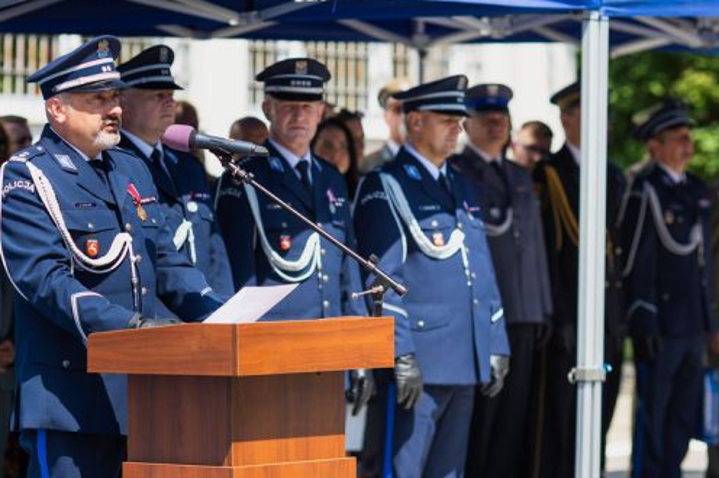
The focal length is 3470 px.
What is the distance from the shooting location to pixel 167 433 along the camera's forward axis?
30.6 feet

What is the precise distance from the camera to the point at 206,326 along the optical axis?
8.93 meters

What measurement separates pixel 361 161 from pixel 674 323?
2069mm

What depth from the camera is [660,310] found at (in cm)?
1759

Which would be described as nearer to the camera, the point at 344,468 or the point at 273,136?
the point at 344,468

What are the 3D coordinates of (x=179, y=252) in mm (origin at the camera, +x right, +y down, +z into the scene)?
(-577, 44, 11086)

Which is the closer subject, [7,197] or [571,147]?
[7,197]

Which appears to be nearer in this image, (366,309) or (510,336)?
(366,309)

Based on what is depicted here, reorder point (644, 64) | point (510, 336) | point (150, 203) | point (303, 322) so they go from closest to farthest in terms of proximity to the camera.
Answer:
point (303, 322), point (150, 203), point (510, 336), point (644, 64)

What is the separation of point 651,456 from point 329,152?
7.49ft

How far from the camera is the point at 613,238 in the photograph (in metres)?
17.5

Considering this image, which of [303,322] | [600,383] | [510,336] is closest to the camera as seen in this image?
[303,322]

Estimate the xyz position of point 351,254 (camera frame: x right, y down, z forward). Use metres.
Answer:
(-0.02, 0.04, 9.47)

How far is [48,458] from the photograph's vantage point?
10.4m

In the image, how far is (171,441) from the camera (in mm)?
9312

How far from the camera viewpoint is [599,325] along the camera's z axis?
12947 millimetres

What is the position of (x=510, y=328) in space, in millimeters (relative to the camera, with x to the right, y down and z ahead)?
(733, 431, 16779)

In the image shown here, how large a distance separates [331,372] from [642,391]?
8168 millimetres

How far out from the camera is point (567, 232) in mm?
17510

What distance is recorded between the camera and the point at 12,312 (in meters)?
14.8

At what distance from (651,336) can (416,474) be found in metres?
4.30

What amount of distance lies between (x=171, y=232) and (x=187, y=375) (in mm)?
2243

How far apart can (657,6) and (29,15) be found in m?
3.77
